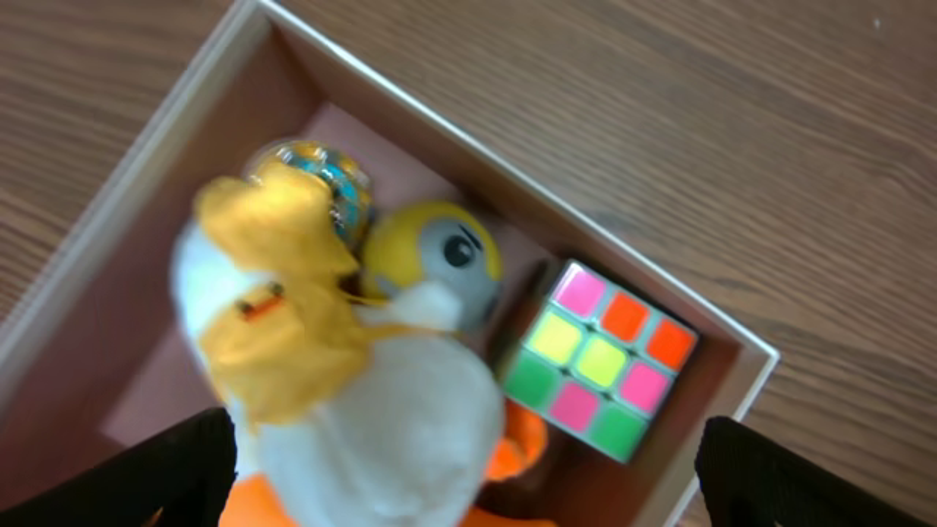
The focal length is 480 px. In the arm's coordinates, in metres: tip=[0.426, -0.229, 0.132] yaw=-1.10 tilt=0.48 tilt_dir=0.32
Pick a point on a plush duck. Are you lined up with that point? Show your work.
Plush duck: pixel (362, 400)
Where the gripper would land: (454, 380)
Gap right in the picture ≈ -0.026 m
Gap up in the picture ≈ -0.004 m
Picture right, in the arm's axes = (cos(yaw), sin(yaw)) = (cos(-1.10), sin(-1.10)) = (0.454, -0.891)
Picture up, in the arm's axes = (-sin(yaw), cos(yaw)) = (0.891, 0.454)
Move = gap right * picture right + gap up * picture up = -0.026 * (0.454, -0.891) + (-0.004) * (0.891, 0.454) = (-0.015, 0.021) m
Goal = tip + move = (0.426, -0.229) + (-0.015, 0.021) = (0.411, -0.208) m
Distance to move = sqrt((-0.015)^2 + 0.021^2) = 0.026 m
Lined up (within 0.02 m)? 0.026 >= 0.02, so no
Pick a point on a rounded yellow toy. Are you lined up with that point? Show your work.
Rounded yellow toy: pixel (428, 242)
Where the gripper would land: (454, 380)
Gap right in the picture ≈ -0.008 m
Gap up in the picture ≈ 0.043 m
Picture right, in the arm's axes = (cos(yaw), sin(yaw)) = (cos(-1.10), sin(-1.10)) = (0.454, -0.891)
Picture up, in the arm's axes = (-sin(yaw), cos(yaw)) = (0.891, 0.454)
Move = gap right * picture right + gap up * picture up = -0.008 * (0.454, -0.891) + 0.043 * (0.891, 0.454) = (0.035, 0.027) m
Goal = tip + move = (0.426, -0.229) + (0.035, 0.027) = (0.461, -0.202) m
Distance to move = sqrt(0.035^2 + 0.027^2) = 0.044 m
Lined up (within 0.02 m)? 0.044 >= 0.02, so no
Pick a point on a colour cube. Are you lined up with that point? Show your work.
Colour cube: pixel (593, 360)
Where the gripper would land: (454, 380)
Gap right in the picture ≈ 0.053 m
Gap up in the picture ≈ 0.001 m
Picture right, in the arm's axes = (cos(yaw), sin(yaw)) = (cos(-1.10), sin(-1.10)) = (0.454, -0.891)
Picture up, in the arm's axes = (-sin(yaw), cos(yaw)) = (0.891, 0.454)
Move = gap right * picture right + gap up * picture up = 0.053 * (0.454, -0.891) + 0.001 * (0.891, 0.454) = (0.025, -0.047) m
Goal = tip + move = (0.426, -0.229) + (0.025, -0.047) = (0.451, -0.276) m
Distance to move = sqrt(0.025^2 + (-0.047)^2) = 0.053 m
Lined up (within 0.02 m)? 0.053 >= 0.02, so no
